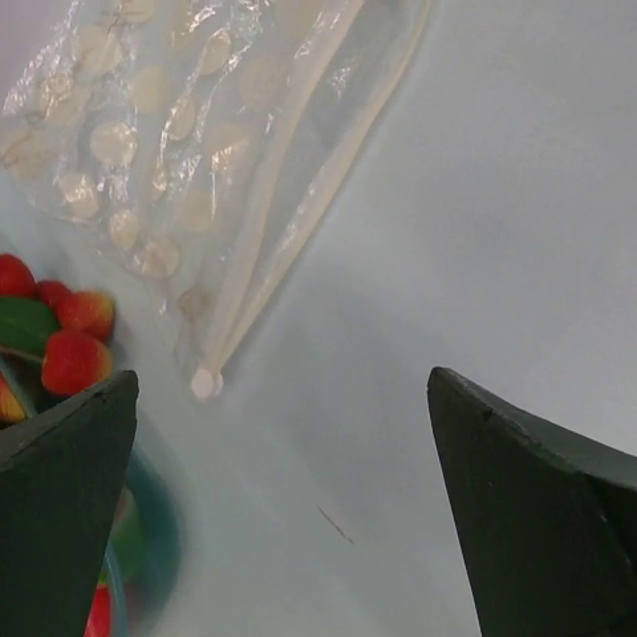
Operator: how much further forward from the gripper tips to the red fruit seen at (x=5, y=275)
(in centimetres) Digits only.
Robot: 14.7
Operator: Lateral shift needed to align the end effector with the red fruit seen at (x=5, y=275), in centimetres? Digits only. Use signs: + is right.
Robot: -17.4
